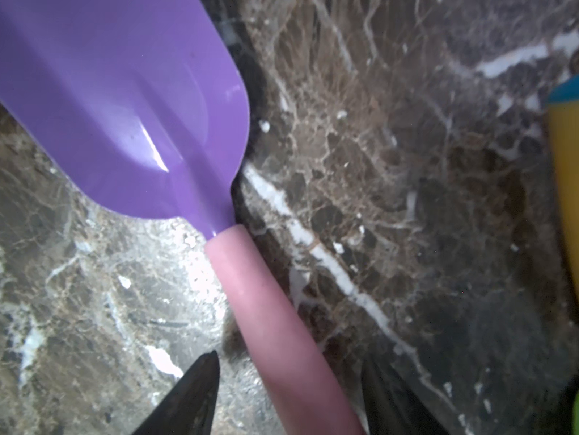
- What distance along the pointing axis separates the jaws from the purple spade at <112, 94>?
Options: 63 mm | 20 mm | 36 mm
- 36 mm
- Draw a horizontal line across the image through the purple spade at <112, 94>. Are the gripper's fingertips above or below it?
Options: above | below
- below
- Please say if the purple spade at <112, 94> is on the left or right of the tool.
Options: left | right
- left
